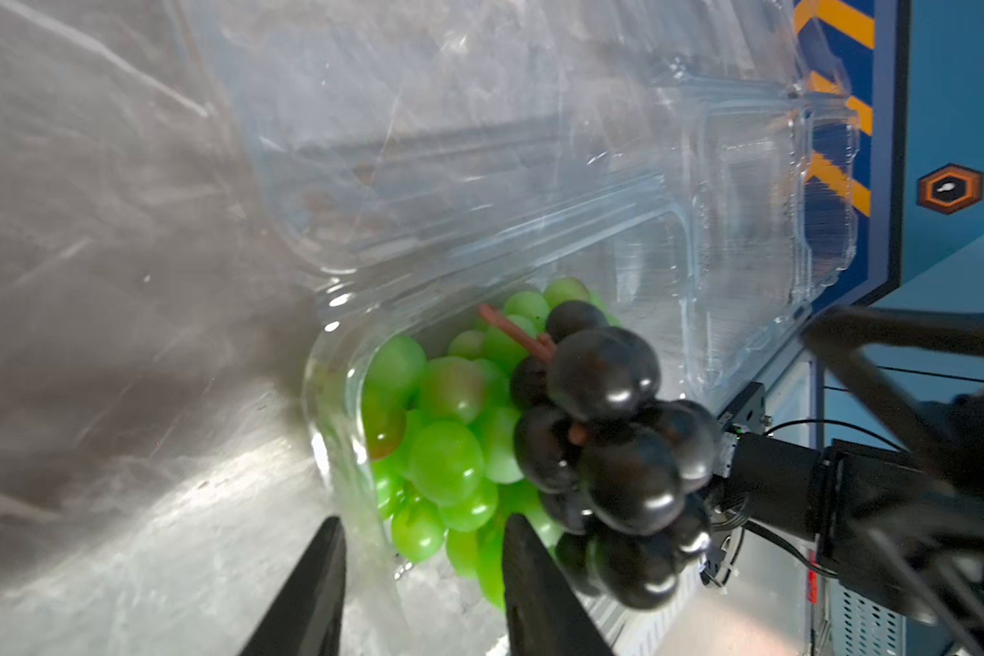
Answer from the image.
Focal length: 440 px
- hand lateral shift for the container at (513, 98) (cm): right 3.8
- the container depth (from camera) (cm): 19.5
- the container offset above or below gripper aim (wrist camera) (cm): up 7.2
